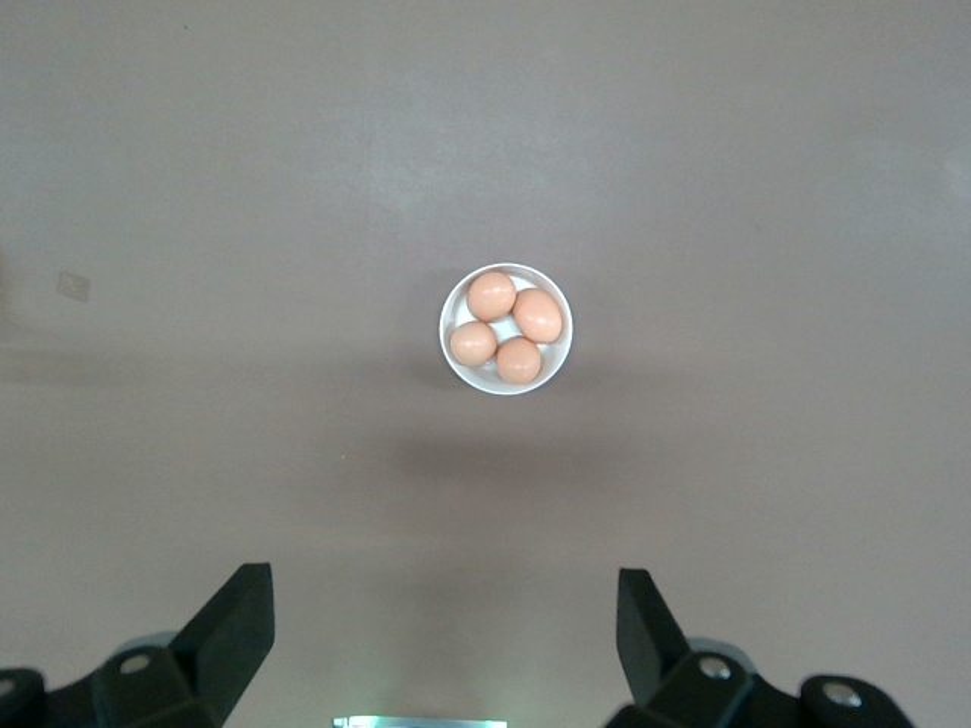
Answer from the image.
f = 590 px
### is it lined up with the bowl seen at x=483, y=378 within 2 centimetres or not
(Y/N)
Y

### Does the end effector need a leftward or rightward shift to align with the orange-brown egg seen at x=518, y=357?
right

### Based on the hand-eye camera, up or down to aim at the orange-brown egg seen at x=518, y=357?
up

